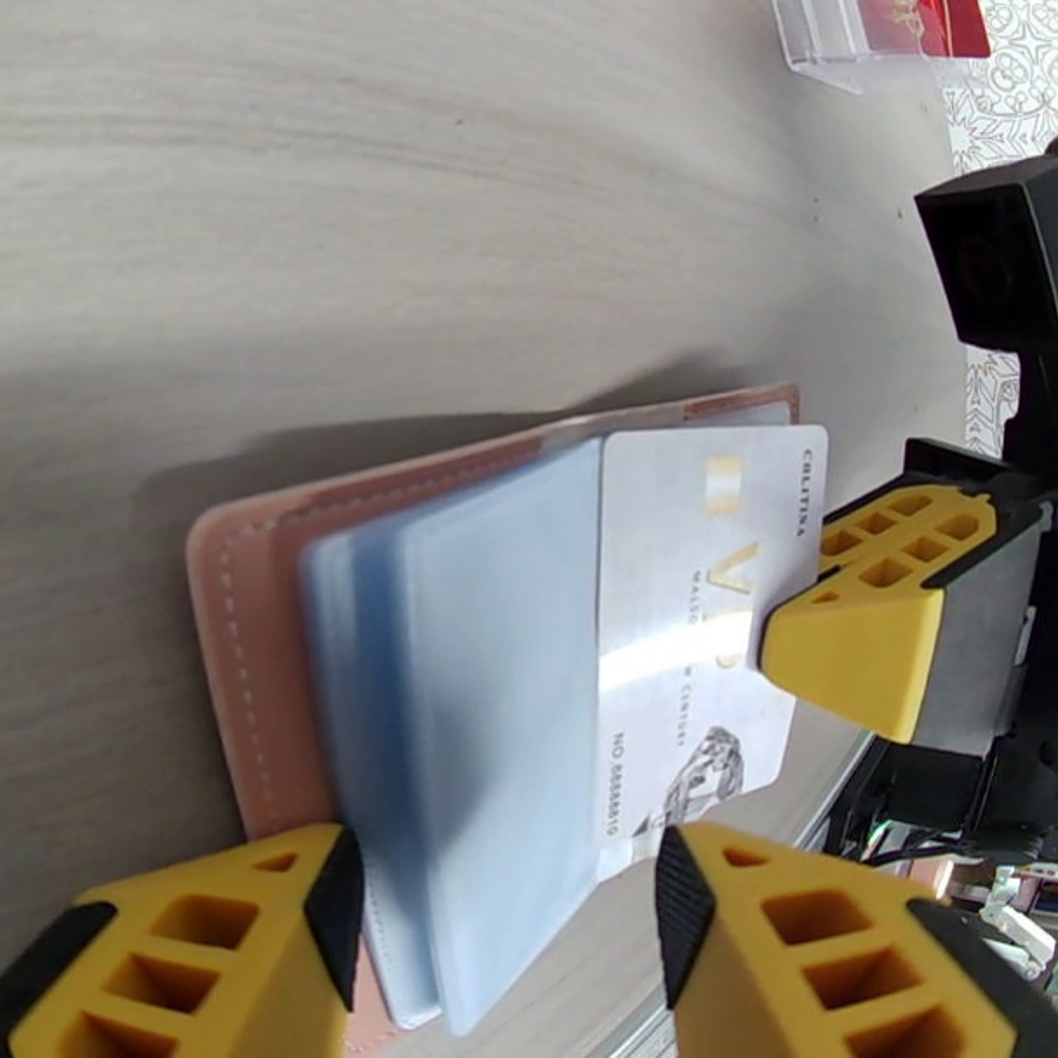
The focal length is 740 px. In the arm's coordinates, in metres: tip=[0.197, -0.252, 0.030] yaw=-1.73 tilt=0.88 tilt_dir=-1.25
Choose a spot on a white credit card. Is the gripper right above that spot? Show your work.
White credit card: at (696, 609)
Where the gripper would land: (451, 851)
Gap right in the picture ≈ 0.058 m
Gap up in the picture ≈ 0.026 m
Picture right, in the arm's axes = (cos(yaw), sin(yaw)) = (cos(-1.73), sin(-1.73)) = (-0.159, -0.987)
Picture up, in the arm's axes = (-sin(yaw), cos(yaw)) = (0.987, -0.159)
Move = gap right * picture right + gap up * picture up = 0.058 * (-0.159, -0.987) + 0.026 * (0.987, -0.159) = (0.016, -0.061) m
Target = tip + move = (0.197, -0.252) + (0.016, -0.061) = (0.213, -0.313) m
Distance to move = sqrt(0.016^2 + (-0.061)^2) = 0.063 m
Lined up (within 0.02 m)? 0.063 >= 0.02, so no
